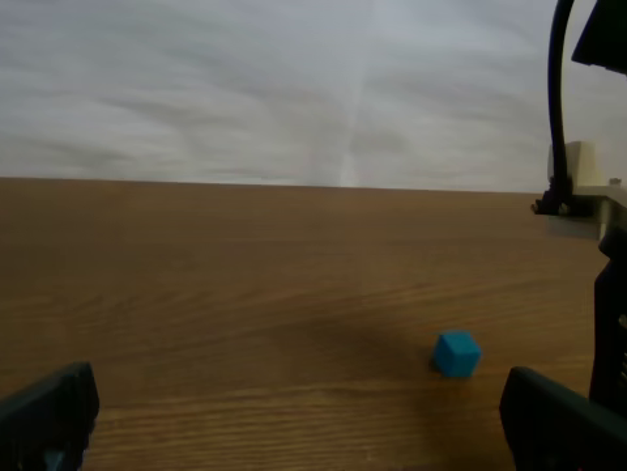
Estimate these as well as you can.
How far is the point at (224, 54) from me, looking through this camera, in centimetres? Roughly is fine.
about 55 cm
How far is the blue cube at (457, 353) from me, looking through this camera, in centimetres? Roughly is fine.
about 35 cm
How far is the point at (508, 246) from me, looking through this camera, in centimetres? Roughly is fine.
about 59 cm
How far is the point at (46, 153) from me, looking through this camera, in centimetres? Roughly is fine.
about 55 cm
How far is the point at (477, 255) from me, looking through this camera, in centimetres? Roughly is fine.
about 56 cm
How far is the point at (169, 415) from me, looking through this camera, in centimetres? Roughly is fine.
about 28 cm
